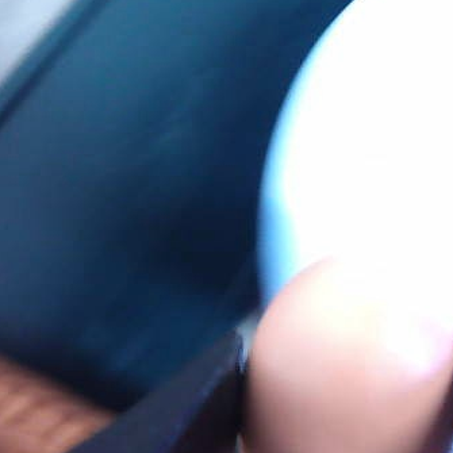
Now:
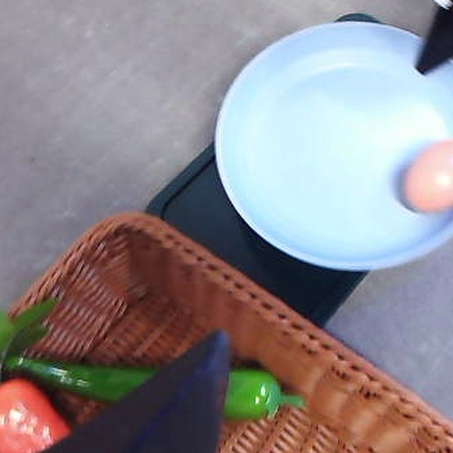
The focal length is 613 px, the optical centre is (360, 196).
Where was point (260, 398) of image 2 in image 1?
out of view
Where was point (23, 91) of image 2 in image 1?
out of view
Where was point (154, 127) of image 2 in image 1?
out of view
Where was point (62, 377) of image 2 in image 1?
out of view
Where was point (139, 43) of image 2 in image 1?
out of view
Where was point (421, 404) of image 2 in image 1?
out of view
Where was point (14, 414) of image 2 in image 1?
out of view
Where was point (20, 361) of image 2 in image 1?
out of view
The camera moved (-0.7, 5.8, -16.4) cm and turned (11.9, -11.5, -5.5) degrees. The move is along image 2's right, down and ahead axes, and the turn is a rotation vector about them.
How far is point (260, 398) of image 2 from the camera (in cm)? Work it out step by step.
In image 1: out of view, so can't triangulate
Estimated depth ~ 37.8 cm
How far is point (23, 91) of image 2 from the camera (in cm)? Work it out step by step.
In image 1: out of view, so can't triangulate
Estimated depth ~ 53.4 cm
